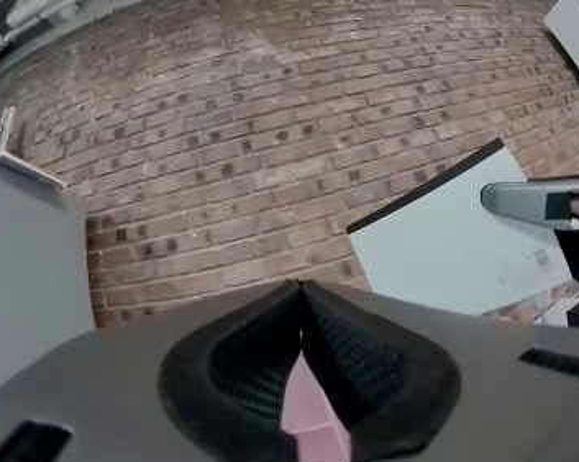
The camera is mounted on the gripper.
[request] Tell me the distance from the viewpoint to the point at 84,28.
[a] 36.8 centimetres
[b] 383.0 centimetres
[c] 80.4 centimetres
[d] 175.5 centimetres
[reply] c
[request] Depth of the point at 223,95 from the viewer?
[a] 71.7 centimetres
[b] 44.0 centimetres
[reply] a
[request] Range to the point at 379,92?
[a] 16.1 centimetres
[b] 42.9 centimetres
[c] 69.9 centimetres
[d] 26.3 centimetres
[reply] c
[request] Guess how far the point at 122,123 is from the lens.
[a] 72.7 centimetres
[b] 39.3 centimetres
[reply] a
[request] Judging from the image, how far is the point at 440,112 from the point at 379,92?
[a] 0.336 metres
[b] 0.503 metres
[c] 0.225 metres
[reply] c
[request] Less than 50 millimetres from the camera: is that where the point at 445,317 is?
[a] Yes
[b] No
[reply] b
